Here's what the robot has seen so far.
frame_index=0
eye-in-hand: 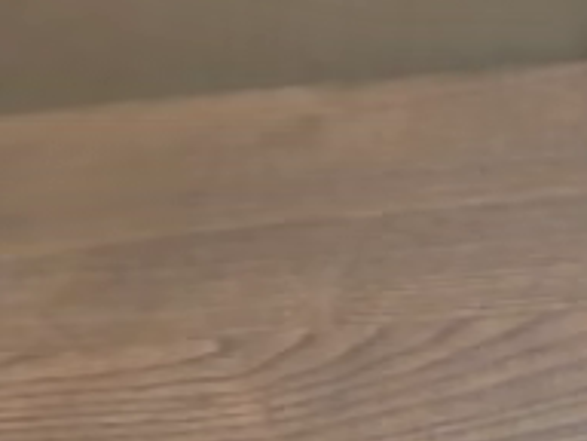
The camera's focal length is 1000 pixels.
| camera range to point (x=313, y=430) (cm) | 35.9 |
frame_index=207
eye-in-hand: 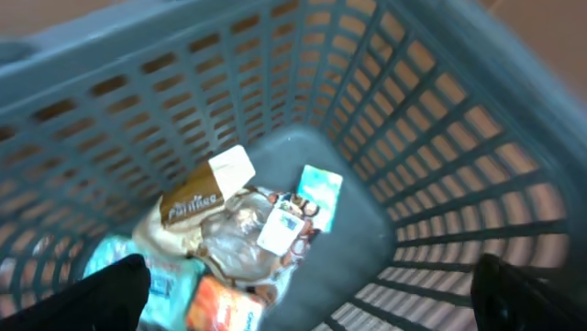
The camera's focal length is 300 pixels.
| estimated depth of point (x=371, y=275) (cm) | 37.4 |
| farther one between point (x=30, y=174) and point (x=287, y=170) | point (x=287, y=170) |
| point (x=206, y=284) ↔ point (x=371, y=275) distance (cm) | 19.9 |
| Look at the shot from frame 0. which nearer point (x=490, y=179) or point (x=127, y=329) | point (x=127, y=329) |
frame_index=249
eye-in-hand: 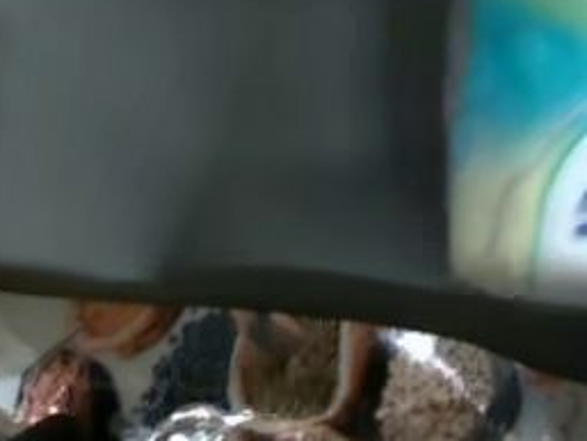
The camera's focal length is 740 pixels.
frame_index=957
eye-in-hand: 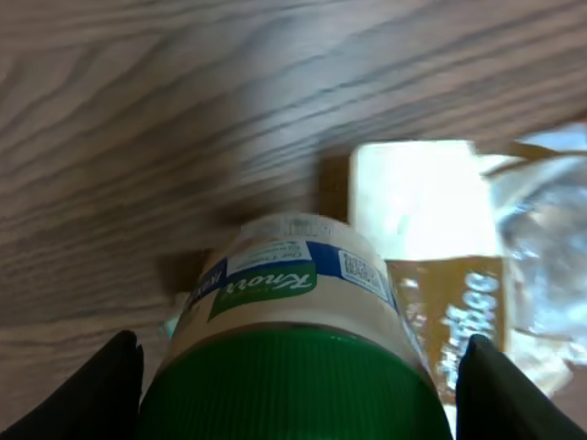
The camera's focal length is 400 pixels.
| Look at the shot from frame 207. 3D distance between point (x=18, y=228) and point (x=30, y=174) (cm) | 7.5 |
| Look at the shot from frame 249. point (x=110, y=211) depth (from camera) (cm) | 10.8 |
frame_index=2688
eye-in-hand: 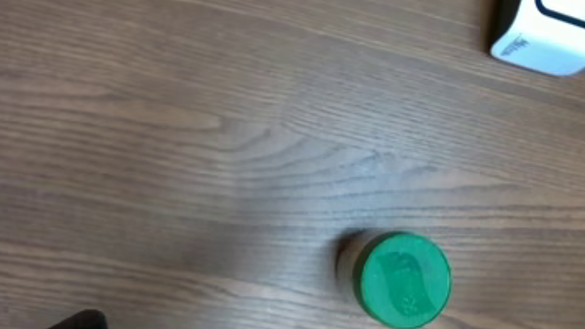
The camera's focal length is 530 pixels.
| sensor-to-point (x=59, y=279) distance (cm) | 42.0 |
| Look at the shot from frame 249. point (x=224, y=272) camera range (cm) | 10.5 |
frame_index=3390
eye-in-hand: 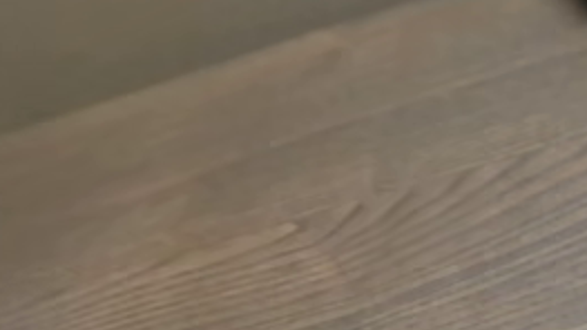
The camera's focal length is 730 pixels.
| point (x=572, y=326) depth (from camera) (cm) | 29.2 |
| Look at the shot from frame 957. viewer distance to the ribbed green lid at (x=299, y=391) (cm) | 7.1 |
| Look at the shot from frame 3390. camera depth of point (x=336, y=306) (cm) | 35.3 |
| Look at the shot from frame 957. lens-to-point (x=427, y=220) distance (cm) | 15.3 |
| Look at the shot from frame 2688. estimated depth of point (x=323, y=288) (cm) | 43.9 |
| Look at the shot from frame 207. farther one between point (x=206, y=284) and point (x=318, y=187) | point (x=318, y=187) |
